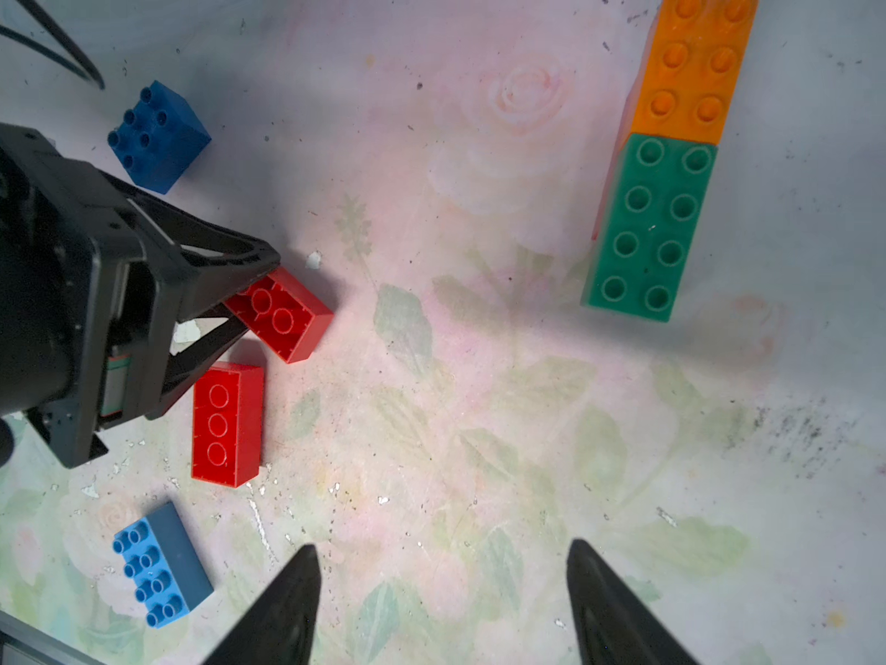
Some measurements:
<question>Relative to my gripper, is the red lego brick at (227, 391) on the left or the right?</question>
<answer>left</answer>
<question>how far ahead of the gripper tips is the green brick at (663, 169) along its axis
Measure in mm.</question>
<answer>95</answer>
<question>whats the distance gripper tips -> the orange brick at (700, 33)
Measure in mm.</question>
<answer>191</answer>
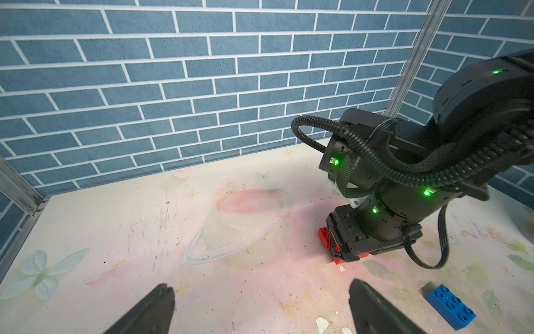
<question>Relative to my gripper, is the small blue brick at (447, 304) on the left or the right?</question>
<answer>right</answer>
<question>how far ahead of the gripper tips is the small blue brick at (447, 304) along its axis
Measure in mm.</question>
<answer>111</answer>
